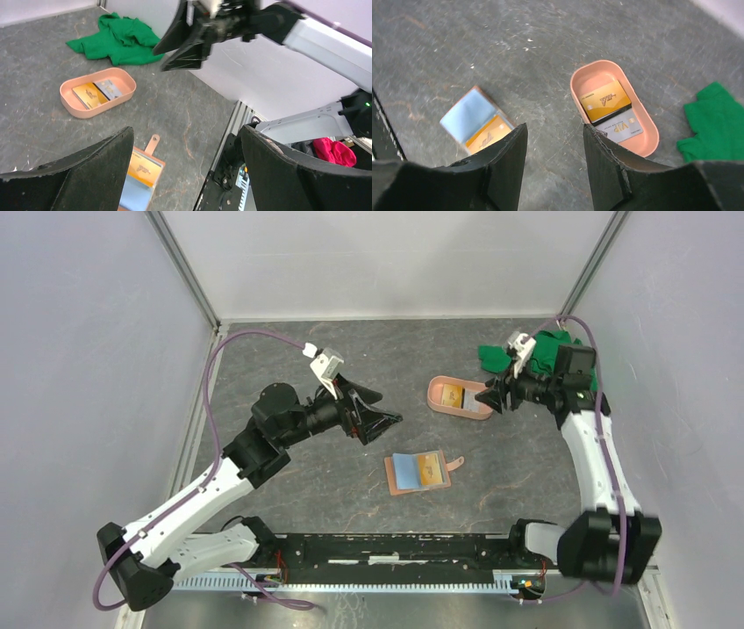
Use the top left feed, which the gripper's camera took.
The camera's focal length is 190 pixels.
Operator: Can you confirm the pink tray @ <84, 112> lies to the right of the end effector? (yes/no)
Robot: no
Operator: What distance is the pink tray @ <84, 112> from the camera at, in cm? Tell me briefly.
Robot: About 44 cm.
